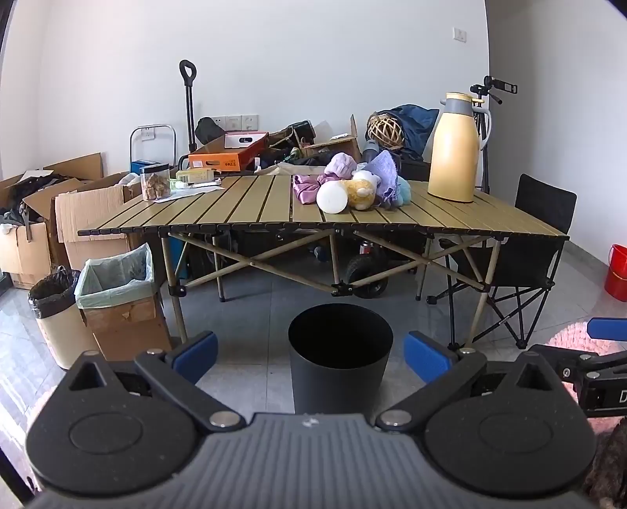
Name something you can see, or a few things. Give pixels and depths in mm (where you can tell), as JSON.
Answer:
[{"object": "clear jar", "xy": [155, 182]}, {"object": "black folding chair", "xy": [529, 255], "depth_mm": 818}, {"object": "lined cardboard box bin", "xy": [118, 290], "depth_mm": 572}, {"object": "yellow thermos jug", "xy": [455, 149], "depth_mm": 680}, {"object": "black bag", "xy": [53, 309]}, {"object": "folding slat table", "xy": [251, 213], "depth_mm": 557}]

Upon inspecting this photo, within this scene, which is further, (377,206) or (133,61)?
(133,61)

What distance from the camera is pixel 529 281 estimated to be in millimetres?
761

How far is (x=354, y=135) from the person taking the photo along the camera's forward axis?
1.240 metres

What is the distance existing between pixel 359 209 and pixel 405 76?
1249 mm

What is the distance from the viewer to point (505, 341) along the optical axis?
2.968ft

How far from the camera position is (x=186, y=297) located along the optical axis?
1158mm

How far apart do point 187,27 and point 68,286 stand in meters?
1.416

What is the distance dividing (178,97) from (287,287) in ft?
3.845

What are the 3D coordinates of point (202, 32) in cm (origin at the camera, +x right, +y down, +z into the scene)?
(-58.5, -123.3, 113.0)

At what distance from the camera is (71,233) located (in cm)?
90.4

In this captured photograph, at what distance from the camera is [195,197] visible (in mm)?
696

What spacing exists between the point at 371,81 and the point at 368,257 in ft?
3.167

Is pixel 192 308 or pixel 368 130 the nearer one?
pixel 192 308

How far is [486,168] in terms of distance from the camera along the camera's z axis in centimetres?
134.7

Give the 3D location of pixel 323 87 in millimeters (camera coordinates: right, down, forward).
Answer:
(63, -911, 1339)

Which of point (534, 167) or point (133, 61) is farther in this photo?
point (534, 167)

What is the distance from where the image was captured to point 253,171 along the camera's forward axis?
110.6 cm
